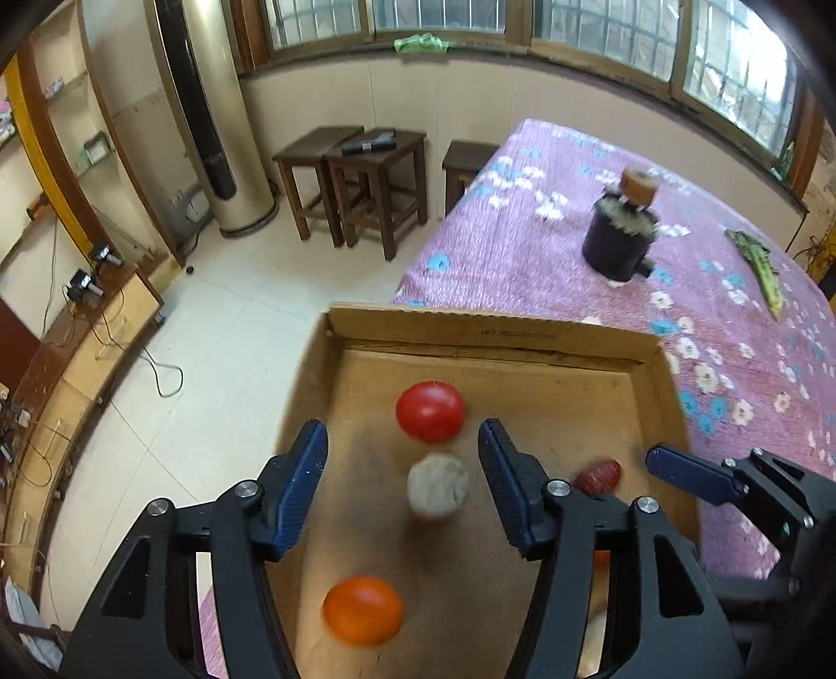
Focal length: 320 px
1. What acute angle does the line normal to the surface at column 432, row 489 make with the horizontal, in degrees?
87 deg
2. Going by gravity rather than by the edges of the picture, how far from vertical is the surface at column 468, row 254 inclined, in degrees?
90 deg
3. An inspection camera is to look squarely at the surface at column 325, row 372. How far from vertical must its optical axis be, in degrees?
84 deg
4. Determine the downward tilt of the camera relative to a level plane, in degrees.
56 deg
